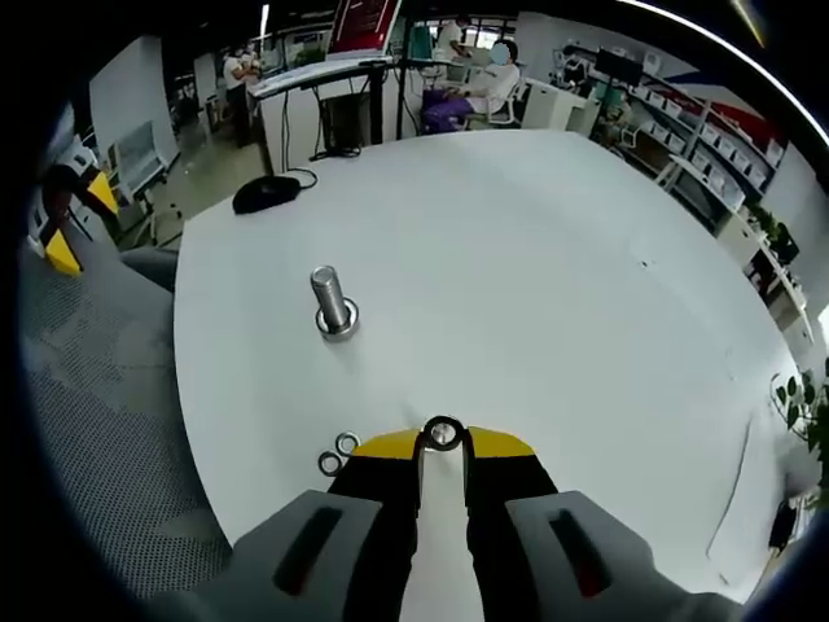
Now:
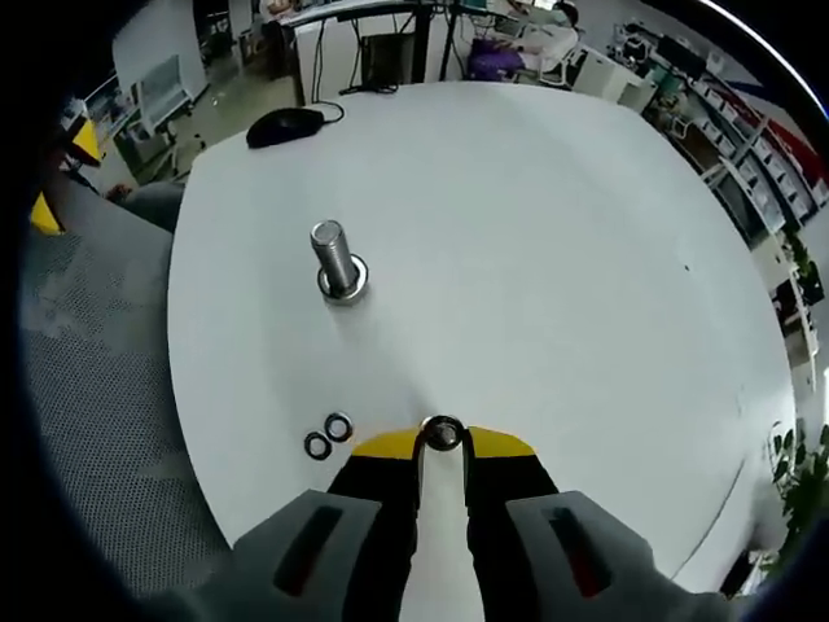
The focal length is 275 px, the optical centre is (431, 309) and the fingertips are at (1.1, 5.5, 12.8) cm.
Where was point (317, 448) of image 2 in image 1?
[330, 465]
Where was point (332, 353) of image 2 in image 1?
[331, 383]
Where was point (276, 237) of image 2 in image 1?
[272, 289]
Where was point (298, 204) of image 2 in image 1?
[288, 259]
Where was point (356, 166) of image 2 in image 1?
[336, 224]
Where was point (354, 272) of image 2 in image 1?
[346, 312]
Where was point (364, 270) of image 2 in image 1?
[354, 309]
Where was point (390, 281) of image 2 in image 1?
[378, 316]
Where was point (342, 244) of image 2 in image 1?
[336, 285]
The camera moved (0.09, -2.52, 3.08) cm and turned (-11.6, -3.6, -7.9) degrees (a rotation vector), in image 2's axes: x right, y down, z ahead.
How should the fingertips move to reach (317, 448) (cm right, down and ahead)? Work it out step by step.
Match in image 1: (330, 465)
Lens distortion: noticeable, but triangulation still works here
Without the rotation = (330, 465) rotated by (11.6, 3.6, 7.9) degrees = (342, 384)
Shift in y = 384 − 448 = -64 px
Pixels from centre = 384 − 309 = 75 px
Depth = (focal length × move down − pixels from centre × move ahead) ÷ shift = (275 × (-2.52) − 75 × 3.08) ÷ (-64) = (-693 − 231) ÷ (-64) = -924 ÷ (-64) = 14.4 cm
Right of the camera ≈ -7.1 cm
Down from the camera ≈ 8.6 cm
From the fingertips = (right, down, depth) − fingertips = (-7.1, 8.6, 14.4) − (1.1, 5.5, 12.8) = (-8.2, 3.1, 1.6) cm
Between the fingers? no
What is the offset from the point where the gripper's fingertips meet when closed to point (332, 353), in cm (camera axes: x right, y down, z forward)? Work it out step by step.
Match in image 1: (331, 383)
Lens distortion: small
Without the rotation = (331, 383) rotated by (11.6, 3.6, 7.9) degrees = (348, 312)
Shift in y = 312 − 353 = -41 px
Pixels from centre = 312 − 309 = 3 px
Depth = (focal length × move down − pixels from centre × move ahead) ÷ shift = (275 × (-2.52) − 3 × 3.08) ÷ (-41) = (-693 − 9.24) ÷ (-41) = -702.24 ÷ (-41) = 17.1 cm
Right of the camera ≈ -6.6 cm
Down from the camera ≈ 2.9 cm
From the fingertips = (right, down, depth) − fingertips = (-6.6, 2.9, 17.1) − (1.1, 5.5, 12.8) = (-7.7, -2.6, 4.3) cm
Between the fingers? no
